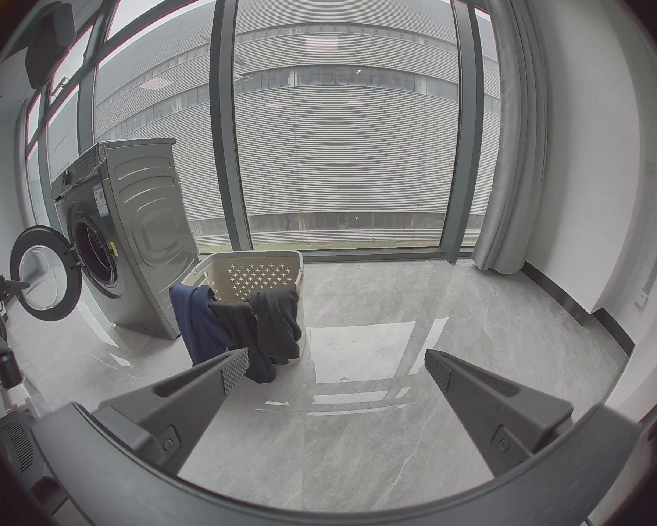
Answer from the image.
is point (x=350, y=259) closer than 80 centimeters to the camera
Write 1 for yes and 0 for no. 0
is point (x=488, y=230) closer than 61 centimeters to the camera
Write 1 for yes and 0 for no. 0
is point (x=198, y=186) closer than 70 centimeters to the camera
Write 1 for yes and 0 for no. 0
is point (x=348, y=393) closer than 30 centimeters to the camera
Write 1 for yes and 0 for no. 0
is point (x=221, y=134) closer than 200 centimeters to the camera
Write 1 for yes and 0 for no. 1
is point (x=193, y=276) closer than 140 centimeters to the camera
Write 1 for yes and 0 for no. 1
